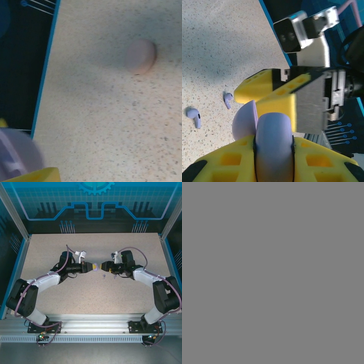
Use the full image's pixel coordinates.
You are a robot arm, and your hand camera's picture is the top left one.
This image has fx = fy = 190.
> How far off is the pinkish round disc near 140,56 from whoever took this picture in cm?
24.9 centimeters
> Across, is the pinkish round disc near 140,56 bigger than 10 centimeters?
no
